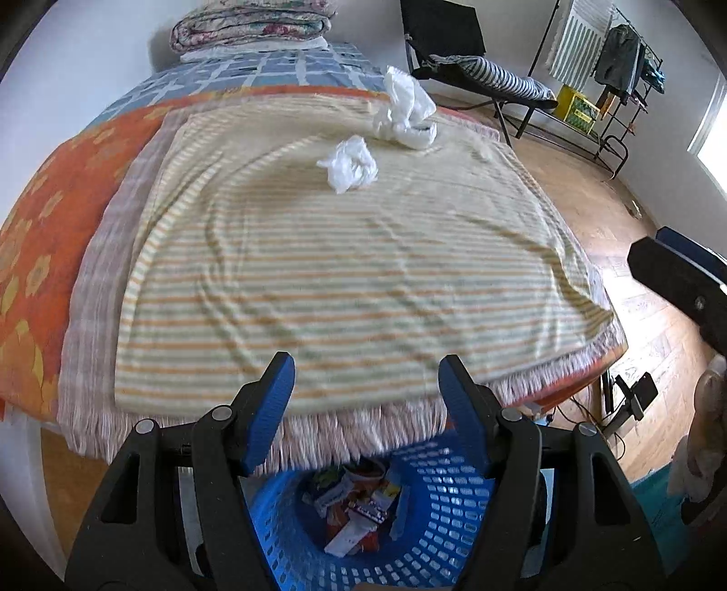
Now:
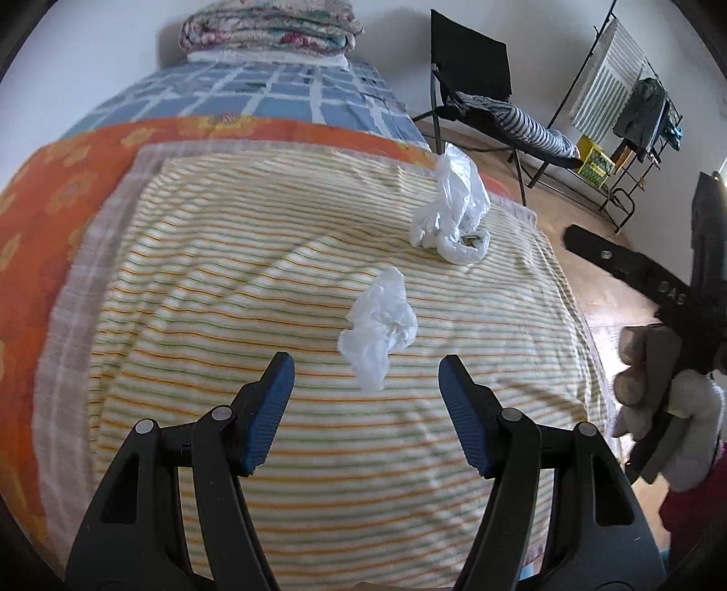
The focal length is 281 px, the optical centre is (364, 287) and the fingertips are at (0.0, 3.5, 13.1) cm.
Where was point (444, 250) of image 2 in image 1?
[398, 134]
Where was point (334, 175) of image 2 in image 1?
[318, 109]
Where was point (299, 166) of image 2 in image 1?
[291, 106]
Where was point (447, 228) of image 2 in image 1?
[398, 120]
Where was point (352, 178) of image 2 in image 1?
[332, 110]
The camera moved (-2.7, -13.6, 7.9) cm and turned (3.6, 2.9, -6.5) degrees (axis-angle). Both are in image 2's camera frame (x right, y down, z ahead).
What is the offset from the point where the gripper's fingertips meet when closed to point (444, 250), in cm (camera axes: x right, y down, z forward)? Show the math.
In image 1: (398, 134)
Lens distortion: too large to triangulate
Depth ≈ 26.1 cm
Right of the camera ≈ 7.7 cm
Down from the camera ≈ -3.6 cm
From the fingertips = (right, down, depth) - fingertips = (7.7, -3.6, 26.1) - (0.0, 3.5, 13.1) = (7.7, -7.1, 13.0) cm
Would the fingertips close on that exact spot? no
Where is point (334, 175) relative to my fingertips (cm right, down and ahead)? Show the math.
In image 1: (318, 109)
Lens distortion: too large to triangulate
Depth ≈ 31.7 cm
Right of the camera ≈ -3.6 cm
Down from the camera ≈ -13.4 cm
From the fingertips = (right, down, depth) - fingertips = (-3.6, -13.4, 31.7) - (0.0, 3.5, 13.1) = (-3.6, -16.9, 18.6) cm
Would the fingertips close on that exact spot? no
